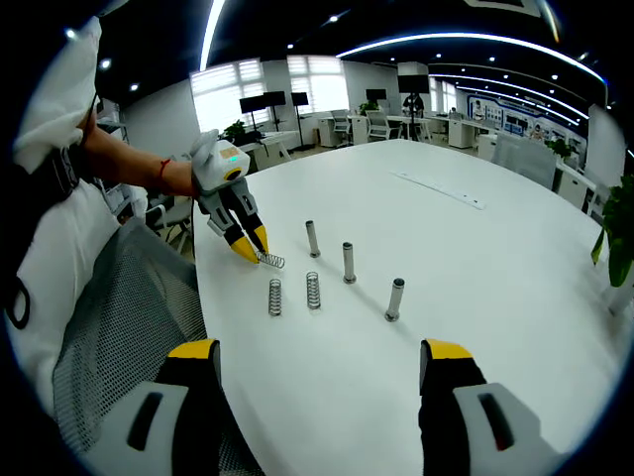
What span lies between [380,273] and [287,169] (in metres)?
0.633

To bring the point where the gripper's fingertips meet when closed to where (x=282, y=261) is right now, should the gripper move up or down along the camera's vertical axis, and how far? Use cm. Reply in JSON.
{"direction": "up", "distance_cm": 3.8}

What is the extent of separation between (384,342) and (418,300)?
0.073m

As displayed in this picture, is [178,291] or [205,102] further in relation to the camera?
[205,102]

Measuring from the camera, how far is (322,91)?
4197 mm

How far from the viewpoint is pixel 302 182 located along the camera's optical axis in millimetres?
616

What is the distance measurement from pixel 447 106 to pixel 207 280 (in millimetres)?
8141

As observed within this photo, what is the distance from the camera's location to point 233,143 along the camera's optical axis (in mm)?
1925

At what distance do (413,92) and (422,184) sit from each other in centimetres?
344.5

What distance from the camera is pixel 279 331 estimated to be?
22.9 cm

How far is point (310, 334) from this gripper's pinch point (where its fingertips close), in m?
0.105

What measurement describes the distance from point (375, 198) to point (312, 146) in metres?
4.893

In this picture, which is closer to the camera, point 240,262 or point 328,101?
point 240,262

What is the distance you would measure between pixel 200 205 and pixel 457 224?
0.457 m

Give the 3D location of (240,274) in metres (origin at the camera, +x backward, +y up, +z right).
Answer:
(-0.320, -0.046, -0.130)

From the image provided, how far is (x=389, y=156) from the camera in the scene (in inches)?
31.22

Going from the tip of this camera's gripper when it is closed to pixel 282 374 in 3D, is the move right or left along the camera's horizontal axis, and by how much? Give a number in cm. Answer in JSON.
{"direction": "left", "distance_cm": 4.3}

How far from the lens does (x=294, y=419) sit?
14.3 cm

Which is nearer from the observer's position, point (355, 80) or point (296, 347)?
point (296, 347)

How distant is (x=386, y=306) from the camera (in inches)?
9.34

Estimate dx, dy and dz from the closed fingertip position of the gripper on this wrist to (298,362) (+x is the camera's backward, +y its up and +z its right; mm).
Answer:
(-70, -61, -27)

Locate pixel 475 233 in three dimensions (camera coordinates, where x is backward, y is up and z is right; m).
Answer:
(-0.321, 0.023, 0.296)

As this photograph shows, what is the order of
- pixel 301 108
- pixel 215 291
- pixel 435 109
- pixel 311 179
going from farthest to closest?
pixel 435 109 → pixel 301 108 → pixel 311 179 → pixel 215 291

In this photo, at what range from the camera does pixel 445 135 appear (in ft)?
16.440

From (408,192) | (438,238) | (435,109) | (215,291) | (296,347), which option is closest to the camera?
(296,347)

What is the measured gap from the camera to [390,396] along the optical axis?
151mm

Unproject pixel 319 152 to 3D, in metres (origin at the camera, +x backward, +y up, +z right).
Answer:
(-4.158, 1.995, -0.023)
